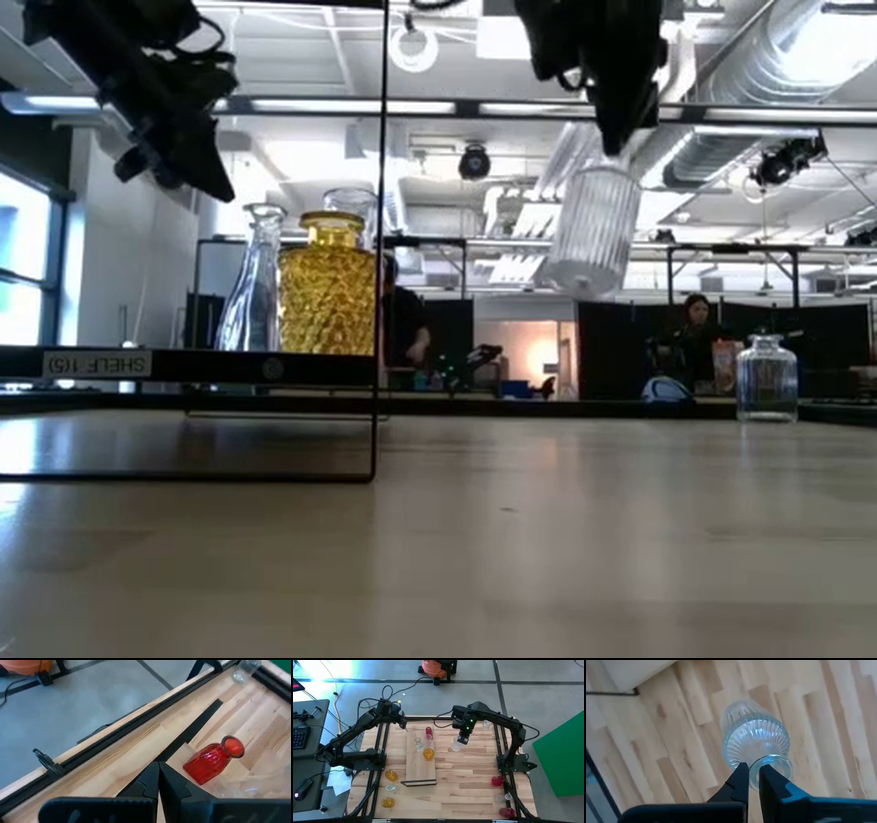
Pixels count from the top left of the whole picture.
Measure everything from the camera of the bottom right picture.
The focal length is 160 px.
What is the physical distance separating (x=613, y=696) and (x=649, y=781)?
0.720 feet

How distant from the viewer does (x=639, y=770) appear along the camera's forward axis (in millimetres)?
416

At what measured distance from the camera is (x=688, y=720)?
0.355 metres

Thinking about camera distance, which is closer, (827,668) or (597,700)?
(827,668)

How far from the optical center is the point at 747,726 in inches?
5.16

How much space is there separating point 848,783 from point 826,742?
0.098 metres

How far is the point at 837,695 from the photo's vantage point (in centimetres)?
28.2

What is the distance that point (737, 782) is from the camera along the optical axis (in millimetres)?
74

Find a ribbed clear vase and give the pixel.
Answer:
(754, 734)

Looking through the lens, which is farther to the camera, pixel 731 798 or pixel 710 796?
pixel 710 796

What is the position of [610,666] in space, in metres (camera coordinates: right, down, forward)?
(-0.232, -0.144, 0.316)

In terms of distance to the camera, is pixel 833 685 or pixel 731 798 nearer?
pixel 731 798

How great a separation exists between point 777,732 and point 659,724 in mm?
314

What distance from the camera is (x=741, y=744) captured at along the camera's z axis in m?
0.131

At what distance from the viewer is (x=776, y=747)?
5.06 inches

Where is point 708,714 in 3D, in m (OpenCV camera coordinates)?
(-0.049, -0.056, 0.343)

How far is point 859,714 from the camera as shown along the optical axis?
281 millimetres

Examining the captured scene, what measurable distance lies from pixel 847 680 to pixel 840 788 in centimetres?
20.8
